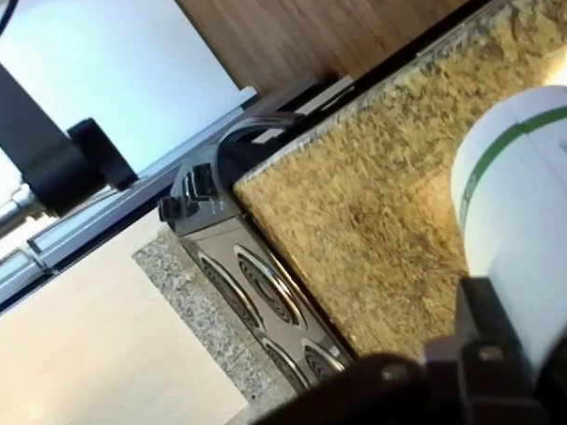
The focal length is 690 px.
### Depth of point x=405, y=283 from the viewer (meters)? Reply in plain English.
About 0.71 m from the camera.

### Of point x=247, y=77 and point x=346, y=26, which lies nearer to the camera? Reply in plain English.
It's point x=346, y=26.

### distance from camera to point x=88, y=302 (meters)? Reply in plain English.
Looks like 2.35 m.

### What's the distance from my viewpoint to point x=102, y=422 (meters)? Reply in plain English.
Depth: 2.37 m.

### What is the depth value of point x=489, y=416 (meters)? Reply in plain English.
The depth is 0.10 m.

### From this vantage point, how far off is point x=47, y=356 (meters)? Reply in plain English.
The camera is 2.33 m from point x=47, y=356.

